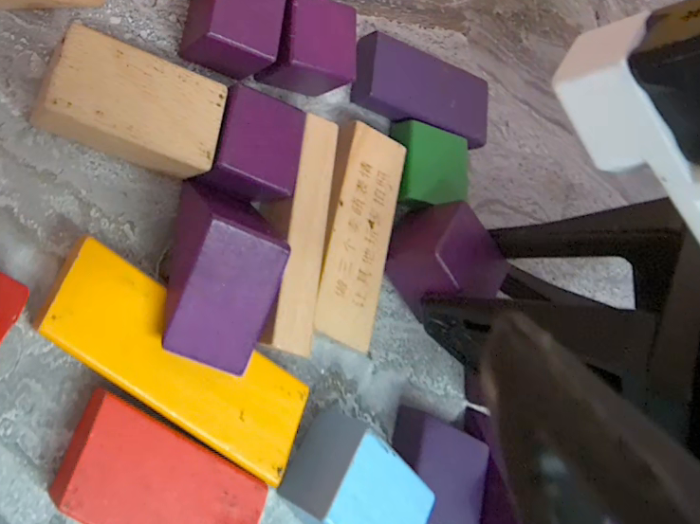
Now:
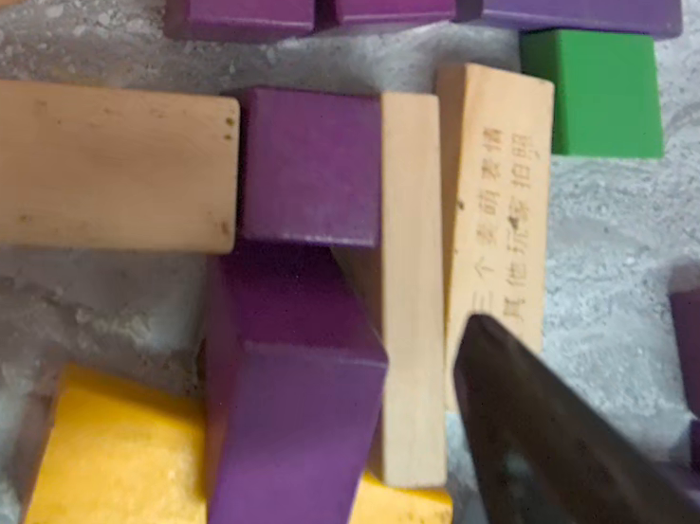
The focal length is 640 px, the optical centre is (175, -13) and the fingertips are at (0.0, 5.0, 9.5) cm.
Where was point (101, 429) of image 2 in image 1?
[105, 271]
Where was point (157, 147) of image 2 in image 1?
[179, 97]
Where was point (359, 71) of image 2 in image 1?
[294, 104]
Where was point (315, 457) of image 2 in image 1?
[236, 309]
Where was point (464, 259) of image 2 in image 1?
[338, 236]
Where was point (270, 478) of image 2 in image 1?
[208, 316]
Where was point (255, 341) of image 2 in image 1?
[217, 219]
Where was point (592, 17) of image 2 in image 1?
[432, 116]
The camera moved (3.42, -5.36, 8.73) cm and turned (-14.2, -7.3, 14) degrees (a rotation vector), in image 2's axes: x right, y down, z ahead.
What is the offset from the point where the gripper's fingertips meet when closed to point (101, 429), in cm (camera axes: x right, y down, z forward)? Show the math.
In image 1: (105, 271)
Lens distortion: small
Corrected for the turn = (105, 271) rotated by (14.2, 7.3, -14) degrees = (236, 96)
Parallax in y = 96 - 429 = -333 px
Pixels from centre = 96 - (-13) = 109 px
Depth = (focal length * move down - pixels from centre * move ahead) / parallax = (640 * (-5.36) - 109 * 8.73) / (-333) = (-3430.4 - 951.57) / (-333) = -4381.97 / (-333) = 13.2 cm
Right of the camera: about -1.5 cm
Down from the camera: about 8.6 cm
Offset = (right, down, depth) - fingertips = (-1.5, 8.6, 13.2) - (0.0, 5.0, 9.5) = (-1.5, 3.6, 3.7) cm
Between the fingers? no
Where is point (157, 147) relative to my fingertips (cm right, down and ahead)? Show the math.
In image 1: (179, 97)
Lens distortion: small
Corrected for the turn = (179, 97) rotated by (14.2, 7.3, -14) degrees = (267, -75)
Parallax in y = -75 - 147 = -222 px
Pixels from centre = -75 - (-13) = -62 px
Depth = (focal length * move down - pixels from centre * move ahead) / parallax = (640 * (-5.36) - (-62) * 8.73) / (-222) = (-3430.4 - (-541.26)) / (-222) = -2889.14 / (-222) = 13.0 cm
Right of the camera: about -0.4 cm
Down from the camera: about 3.1 cm
Offset = (right, down, depth) - fingertips = (-0.4, 3.1, 13.0) - (0.0, 5.0, 9.5) = (-0.4, -1.9, 3.5) cm
Between the fingers? no
